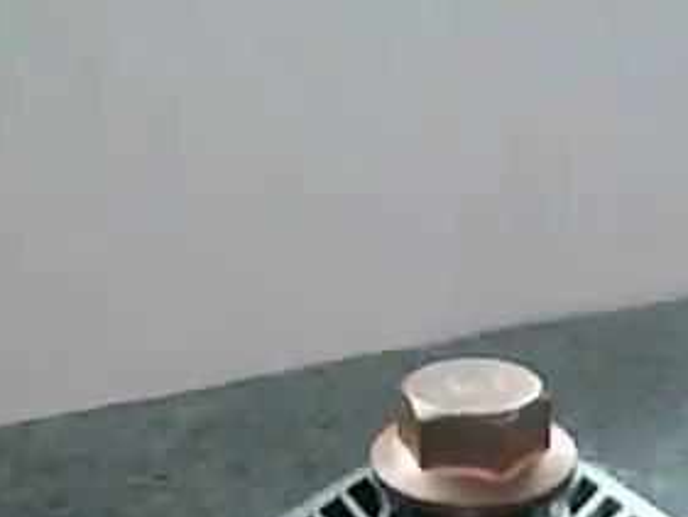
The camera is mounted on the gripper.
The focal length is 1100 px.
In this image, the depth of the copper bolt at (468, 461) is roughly 11.6 centimetres.
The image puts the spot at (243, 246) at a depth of 49.1 centimetres.
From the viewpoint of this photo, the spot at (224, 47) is 44.5 centimetres away.
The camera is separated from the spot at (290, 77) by 46.4 centimetres.
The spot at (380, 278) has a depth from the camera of 53.4 centimetres.
